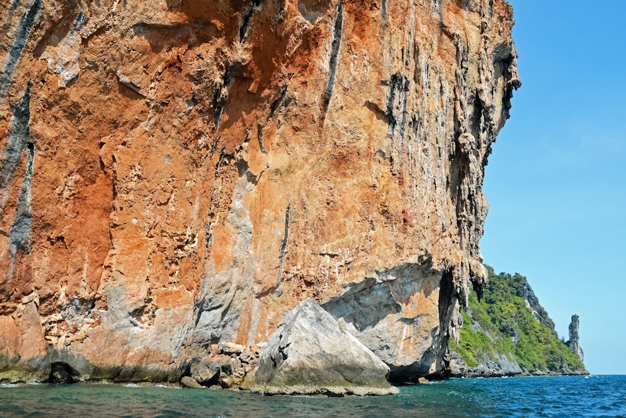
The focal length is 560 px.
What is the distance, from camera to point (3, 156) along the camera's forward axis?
1329 centimetres

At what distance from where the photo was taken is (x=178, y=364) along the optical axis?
16037 mm

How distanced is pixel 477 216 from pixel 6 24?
86.7 feet

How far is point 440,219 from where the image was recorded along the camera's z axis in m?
24.0

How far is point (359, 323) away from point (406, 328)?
8.30 feet

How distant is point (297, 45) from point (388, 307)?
1021 cm

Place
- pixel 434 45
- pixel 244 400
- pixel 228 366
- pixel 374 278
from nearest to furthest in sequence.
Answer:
pixel 244 400 → pixel 228 366 → pixel 374 278 → pixel 434 45

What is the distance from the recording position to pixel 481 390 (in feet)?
82.2

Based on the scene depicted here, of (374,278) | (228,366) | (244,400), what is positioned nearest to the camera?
(244,400)

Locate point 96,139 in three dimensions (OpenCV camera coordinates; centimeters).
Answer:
(-598, -193, 1548)

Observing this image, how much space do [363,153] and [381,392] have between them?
8612 mm

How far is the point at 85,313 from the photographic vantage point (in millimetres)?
14767

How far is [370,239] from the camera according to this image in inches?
800

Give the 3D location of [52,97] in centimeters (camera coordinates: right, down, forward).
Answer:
(-668, -285, 1439)

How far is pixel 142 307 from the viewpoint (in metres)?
15.5

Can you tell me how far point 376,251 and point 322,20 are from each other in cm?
872

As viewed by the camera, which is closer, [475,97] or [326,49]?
[326,49]

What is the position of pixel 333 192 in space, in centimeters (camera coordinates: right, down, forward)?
(74, -58, 2031)

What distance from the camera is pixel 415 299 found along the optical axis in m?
22.3

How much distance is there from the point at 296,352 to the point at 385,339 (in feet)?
21.9

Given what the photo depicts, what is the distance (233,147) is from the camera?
1877 centimetres

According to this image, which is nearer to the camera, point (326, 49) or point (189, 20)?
point (189, 20)

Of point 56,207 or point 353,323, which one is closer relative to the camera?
point 56,207
